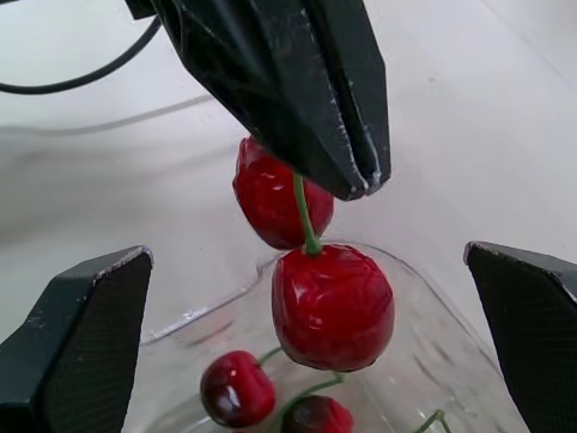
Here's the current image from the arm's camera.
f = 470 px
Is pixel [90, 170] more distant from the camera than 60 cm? No
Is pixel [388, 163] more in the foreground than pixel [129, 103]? Yes
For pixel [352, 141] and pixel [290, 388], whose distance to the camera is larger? Pixel [290, 388]
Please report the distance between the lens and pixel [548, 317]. 7.5 cm
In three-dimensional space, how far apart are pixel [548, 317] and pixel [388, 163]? 3.5 cm
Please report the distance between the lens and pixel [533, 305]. 8.0 cm
